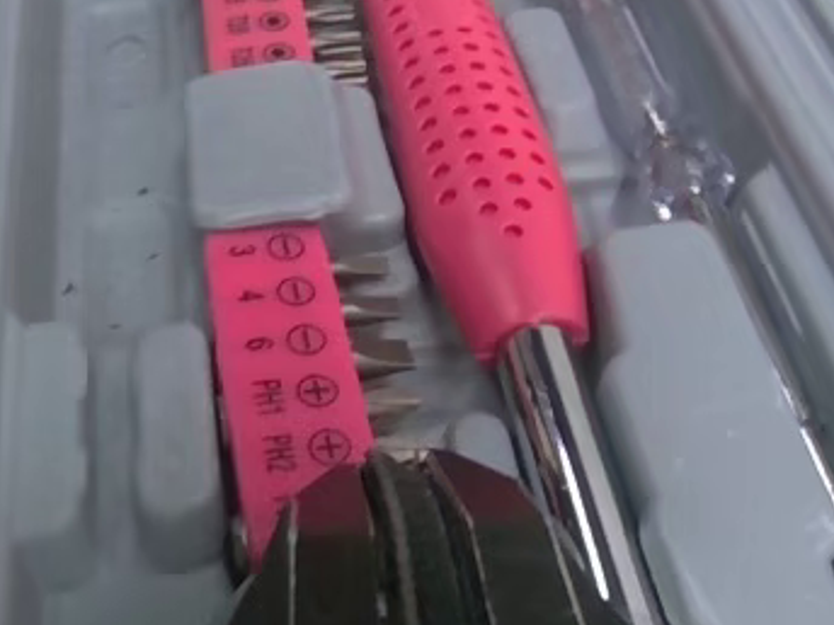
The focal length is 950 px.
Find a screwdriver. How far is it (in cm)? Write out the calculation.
Location: (493, 221)
Edges: (437, 290), (580, 253)
Size in the image = √((580 − 437)² + (290 − 253)²) = 148 px
True size ≈ 1.9 cm
Distance from the camera = focal length × true size / size in the image = 950 × 1.9 / 148 = 12.2 cm
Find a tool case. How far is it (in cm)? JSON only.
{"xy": [66, 563], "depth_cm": 10.2}
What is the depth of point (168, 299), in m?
0.125
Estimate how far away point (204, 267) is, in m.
0.123
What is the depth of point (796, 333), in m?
0.113
